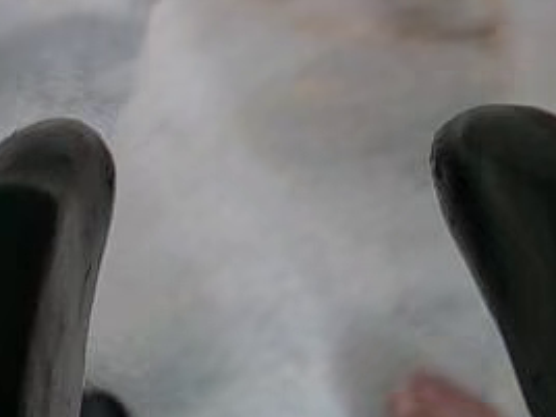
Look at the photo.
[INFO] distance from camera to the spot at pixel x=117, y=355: 0.638 meters
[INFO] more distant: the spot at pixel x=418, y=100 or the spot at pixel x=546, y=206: The spot at pixel x=418, y=100
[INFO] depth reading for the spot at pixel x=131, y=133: 0.652 meters
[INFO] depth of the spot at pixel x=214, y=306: 0.652 meters
